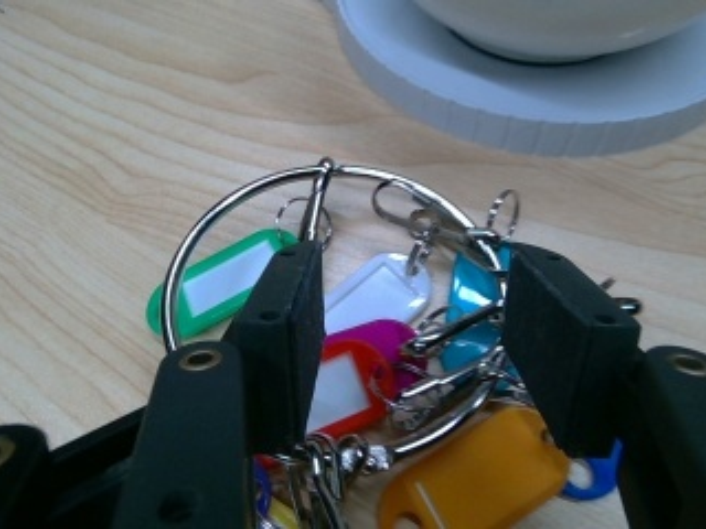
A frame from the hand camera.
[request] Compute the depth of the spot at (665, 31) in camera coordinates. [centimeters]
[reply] Roughly 13.1 cm
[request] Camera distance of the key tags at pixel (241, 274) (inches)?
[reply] Roughly 5.5 in
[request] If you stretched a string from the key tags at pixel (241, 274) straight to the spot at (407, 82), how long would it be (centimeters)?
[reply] Roughly 8.6 cm
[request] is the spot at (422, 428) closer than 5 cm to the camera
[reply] No
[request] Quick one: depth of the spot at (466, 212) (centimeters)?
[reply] Roughly 15.1 cm
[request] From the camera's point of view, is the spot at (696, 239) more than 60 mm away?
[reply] Yes
